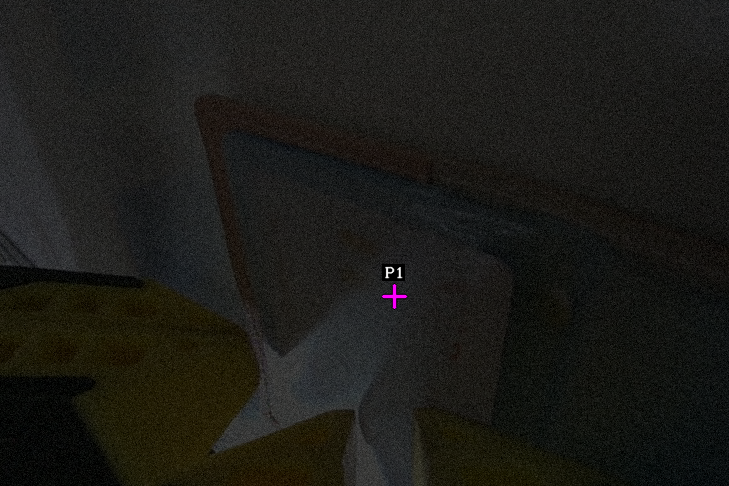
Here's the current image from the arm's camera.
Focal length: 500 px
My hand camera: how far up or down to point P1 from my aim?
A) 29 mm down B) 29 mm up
B
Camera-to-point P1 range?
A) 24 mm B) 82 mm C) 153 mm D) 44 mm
B
